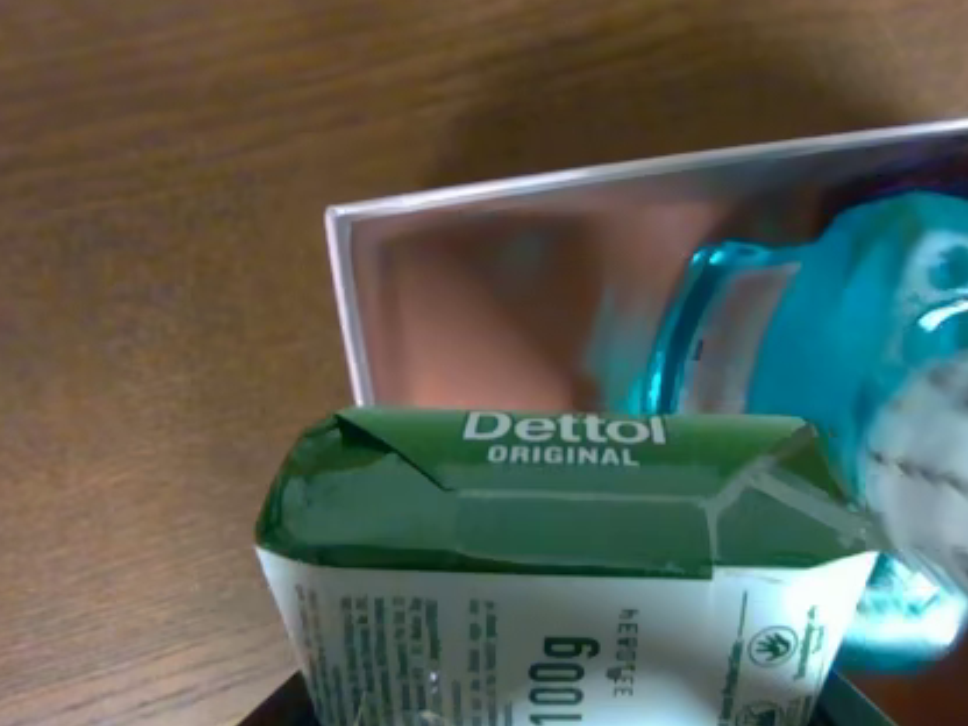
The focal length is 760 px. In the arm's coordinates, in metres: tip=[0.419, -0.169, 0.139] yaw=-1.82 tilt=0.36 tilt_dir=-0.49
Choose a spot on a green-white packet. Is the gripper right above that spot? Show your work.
Green-white packet: at (564, 582)
Spot straight below the gripper: (563, 678)
Gap right in the image ~ -0.003 m
Gap up in the image ~ 0.023 m
Image right, in the arm's axes = (cos(yaw), sin(yaw)) = (cos(-1.82), sin(-1.82)) = (-0.247, -0.969)
Image up, in the arm's axes = (-sin(yaw), cos(yaw)) = (0.969, -0.247)
Move = gap right * image right + gap up * image up = -0.003 * (-0.247, -0.969) + 0.023 * (0.969, -0.247) = (0.023, -0.003) m
Target = tip + move = (0.419, -0.169) + (0.023, -0.003) = (0.442, -0.172) m
Distance to move = sqrt(0.023**2 + (-0.003)**2) = 0.023 m
Lined up (within 0.02 m)? 0.023 >= 0.02, so no
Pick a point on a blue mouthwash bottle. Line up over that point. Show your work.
Blue mouthwash bottle: at (803, 326)
Spot straight below the gripper: (563, 678)
Gap right in the image ~ 0.040 m
Gap up in the image ~ 0.044 m
Image right, in the arm's axes = (cos(yaw), sin(yaw)) = (cos(-1.82), sin(-1.82)) = (-0.247, -0.969)
Image up, in the arm's axes = (-sin(yaw), cos(yaw)) = (0.969, -0.247)
Move = gap right * image right + gap up * image up = 0.040 * (-0.247, -0.969) + 0.044 * (0.969, -0.247) = (0.033, -0.050) m
Target = tip + move = (0.419, -0.169) + (0.033, -0.050) = (0.452, -0.219) m
Distance to move = sqrt(0.033**2 + (-0.050)**2) = 0.060 m
Lined up before the move (within 0.02 m)? 0.060 >= 0.02, so no
